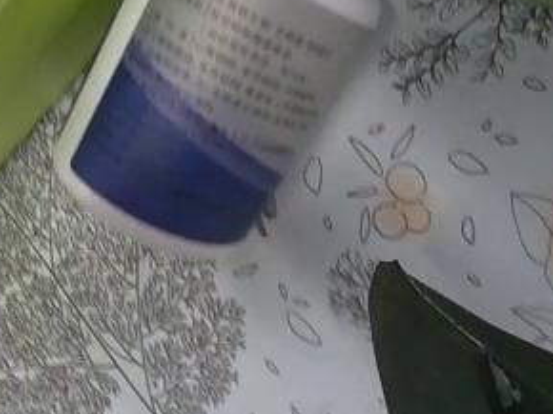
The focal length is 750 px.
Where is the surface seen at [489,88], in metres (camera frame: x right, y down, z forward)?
(0.045, -0.026, 0.167)

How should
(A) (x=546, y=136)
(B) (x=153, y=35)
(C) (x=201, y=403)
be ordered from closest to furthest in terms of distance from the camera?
(B) (x=153, y=35) → (A) (x=546, y=136) → (C) (x=201, y=403)

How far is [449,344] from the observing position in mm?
112

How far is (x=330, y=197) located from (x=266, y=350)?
0.04 meters

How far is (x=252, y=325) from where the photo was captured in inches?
7.78

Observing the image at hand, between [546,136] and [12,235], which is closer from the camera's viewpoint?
[546,136]

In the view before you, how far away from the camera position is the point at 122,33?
14.8 centimetres

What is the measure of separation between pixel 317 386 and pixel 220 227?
0.187 ft

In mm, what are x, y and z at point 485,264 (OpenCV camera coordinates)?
(45, 12, 171)

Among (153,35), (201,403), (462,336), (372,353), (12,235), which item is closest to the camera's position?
(462,336)

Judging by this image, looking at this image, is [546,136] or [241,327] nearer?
[546,136]

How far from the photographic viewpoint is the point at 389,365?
0.14 meters

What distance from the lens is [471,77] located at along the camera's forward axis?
0.17 metres

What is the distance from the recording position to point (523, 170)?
0.17m

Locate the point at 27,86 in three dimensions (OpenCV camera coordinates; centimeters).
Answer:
(-6.2, -3.0, 18.1)

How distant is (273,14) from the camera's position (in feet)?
0.45

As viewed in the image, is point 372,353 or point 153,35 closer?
point 153,35

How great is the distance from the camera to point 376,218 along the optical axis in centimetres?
18.1

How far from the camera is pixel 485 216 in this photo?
17.0cm

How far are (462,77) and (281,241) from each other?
5.9 centimetres

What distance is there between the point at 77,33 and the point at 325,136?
0.07 meters

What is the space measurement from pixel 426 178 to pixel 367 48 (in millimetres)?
33

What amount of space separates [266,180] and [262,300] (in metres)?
0.05
